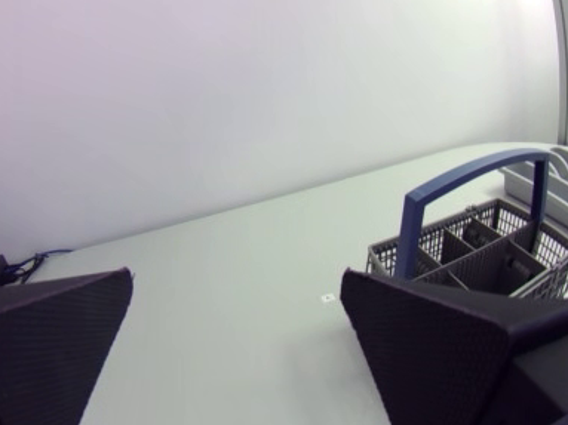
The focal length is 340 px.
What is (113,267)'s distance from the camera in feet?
2.00

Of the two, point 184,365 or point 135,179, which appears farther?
point 135,179

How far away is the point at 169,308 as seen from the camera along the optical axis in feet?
1.60

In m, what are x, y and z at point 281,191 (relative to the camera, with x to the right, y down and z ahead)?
(-0.007, -0.050, 0.811)

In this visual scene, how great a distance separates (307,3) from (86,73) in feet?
1.66

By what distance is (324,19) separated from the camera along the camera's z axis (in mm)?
671

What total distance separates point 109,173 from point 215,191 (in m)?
0.25

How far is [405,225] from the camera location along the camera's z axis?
0.27 meters

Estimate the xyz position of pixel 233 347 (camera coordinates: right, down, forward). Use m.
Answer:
(-0.061, 0.174, 0.405)

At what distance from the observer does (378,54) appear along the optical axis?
29.21 inches

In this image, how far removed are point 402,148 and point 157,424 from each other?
2.742ft

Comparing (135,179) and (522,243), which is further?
(135,179)

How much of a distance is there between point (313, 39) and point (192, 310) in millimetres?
611

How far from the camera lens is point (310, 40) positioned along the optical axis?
0.68 meters

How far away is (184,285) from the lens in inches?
21.23

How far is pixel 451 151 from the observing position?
2.915 feet

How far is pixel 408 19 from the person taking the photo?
0.73 metres

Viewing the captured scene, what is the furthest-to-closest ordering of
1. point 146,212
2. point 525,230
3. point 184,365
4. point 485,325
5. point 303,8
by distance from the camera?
1. point 146,212
2. point 303,8
3. point 184,365
4. point 525,230
5. point 485,325

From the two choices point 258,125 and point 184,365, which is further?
point 258,125

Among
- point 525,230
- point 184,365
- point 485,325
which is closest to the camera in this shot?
point 485,325

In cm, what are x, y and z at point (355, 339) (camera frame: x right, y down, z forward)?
(9.1, 15.7, 38.9)

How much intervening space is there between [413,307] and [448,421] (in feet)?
0.09

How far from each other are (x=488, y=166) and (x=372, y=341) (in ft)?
0.82
